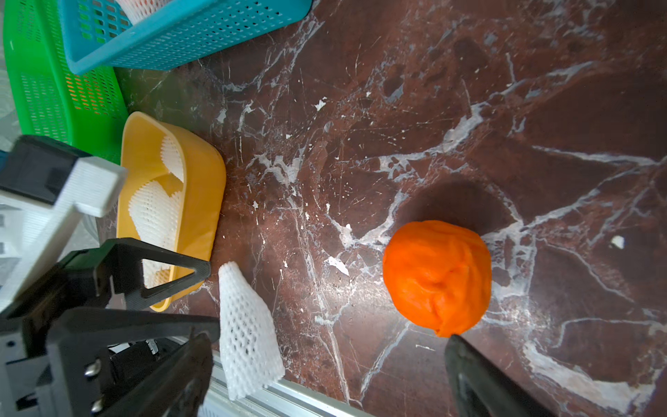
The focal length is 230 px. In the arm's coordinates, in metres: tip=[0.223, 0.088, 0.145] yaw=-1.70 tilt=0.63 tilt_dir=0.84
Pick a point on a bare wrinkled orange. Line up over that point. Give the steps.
Bare wrinkled orange: pixel (436, 262)
Spot straight below the gripper: (387, 273)
Gap right in the picture: about 0.030 m
Gap up in the picture: about 0.014 m
Picture right, in the arm's axes = (cos(yaw), sin(yaw)) = (cos(-1.70), sin(-1.70)) = (-0.129, -0.992)
Picture up, in the arm's axes = (-sin(yaw), cos(yaw)) = (0.992, -0.129)
Move = gap right * picture right + gap up * picture up = 0.030 * (-0.129, -0.992) + 0.014 * (0.992, -0.129) = (0.010, -0.032) m
Goal = tip + move = (0.223, 0.088) + (0.010, -0.032) = (0.233, 0.056) m
Distance to move = sqrt(0.010^2 + (-0.032)^2) = 0.034 m
Lined up before moving (within 0.02 m)? 0.034 >= 0.02, so no
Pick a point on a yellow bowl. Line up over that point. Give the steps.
Yellow bowl: pixel (144, 132)
Spot straight below the gripper: (387, 273)
Gap right in the picture: about -0.344 m
Gap up in the picture: about 0.120 m
Picture right, in the arm's axes = (cos(yaw), sin(yaw)) = (cos(-1.70), sin(-1.70)) = (-0.129, -0.992)
Picture up, in the arm's axes = (-sin(yaw), cos(yaw)) = (0.992, -0.129)
Move = gap right * picture right + gap up * picture up = -0.344 * (-0.129, -0.992) + 0.120 * (0.992, -0.129) = (0.163, 0.326) m
Goal = tip + move = (0.223, 0.088) + (0.163, 0.326) = (0.386, 0.414) m
Distance to move = sqrt(0.163^2 + 0.326^2) = 0.364 m
Lined up before moving (within 0.02 m)? 0.364 >= 0.02, so no
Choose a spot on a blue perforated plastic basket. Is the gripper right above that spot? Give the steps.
Blue perforated plastic basket: pixel (193, 28)
Spot straight below the gripper: (387, 273)
Gap right in the picture: about -0.191 m
Gap up in the picture: about 0.195 m
Picture right, in the arm's axes = (cos(yaw), sin(yaw)) = (cos(-1.70), sin(-1.70)) = (-0.129, -0.992)
Picture up, in the arm's axes = (-sin(yaw), cos(yaw)) = (0.992, -0.129)
Move = gap right * picture right + gap up * picture up = -0.191 * (-0.129, -0.992) + 0.195 * (0.992, -0.129) = (0.218, 0.164) m
Goal = tip + move = (0.223, 0.088) + (0.218, 0.164) = (0.441, 0.252) m
Distance to move = sqrt(0.218^2 + 0.164^2) = 0.273 m
Lined up (within 0.02 m)? 0.273 >= 0.02, so no
